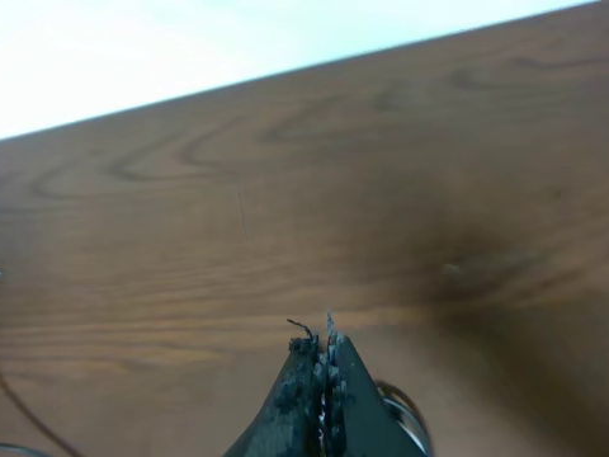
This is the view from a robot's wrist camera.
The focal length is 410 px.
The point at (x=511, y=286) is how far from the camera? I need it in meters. 0.348 meters.
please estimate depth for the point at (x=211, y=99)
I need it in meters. 0.536 meters.
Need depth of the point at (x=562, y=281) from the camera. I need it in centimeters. 34.2 centimeters.
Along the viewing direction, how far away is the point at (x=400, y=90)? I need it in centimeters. 48.1 centimeters.
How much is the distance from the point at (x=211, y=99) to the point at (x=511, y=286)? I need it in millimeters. 415 millimeters.
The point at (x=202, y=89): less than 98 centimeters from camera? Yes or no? Yes.
